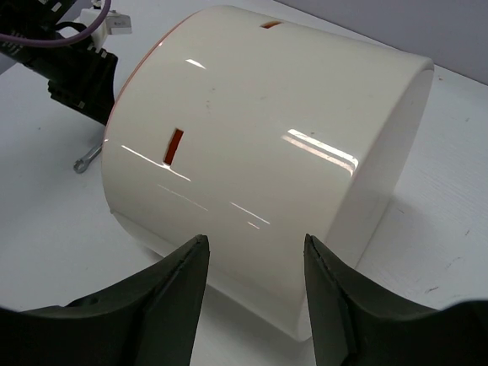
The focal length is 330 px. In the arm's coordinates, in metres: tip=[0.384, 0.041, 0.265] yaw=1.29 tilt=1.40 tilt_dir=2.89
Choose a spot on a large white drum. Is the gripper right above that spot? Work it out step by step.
Large white drum: at (261, 130)
Going straight down, the gripper lands at: (272, 273)
Gap right in the picture ≈ 0.000 m
Gap up in the picture ≈ 0.070 m
Picture right, in the arm's axes = (cos(yaw), sin(yaw)) = (cos(1.29), sin(1.29)) = (0.277, 0.961)
Picture up, in the arm's axes = (-sin(yaw), cos(yaw)) = (-0.961, 0.277)
Move = gap right · picture right + gap up · picture up = 0.000 · (0.277, 0.961) + 0.070 · (-0.961, 0.277) = (-0.067, 0.019) m
New position = tip + move = (0.384, 0.041) + (-0.067, 0.019) = (0.317, 0.060) m
Length of the move = √((-0.067)² + 0.019²) = 0.070 m
Lined up (within 0.02 m)? 0.070 ≥ 0.02, so no
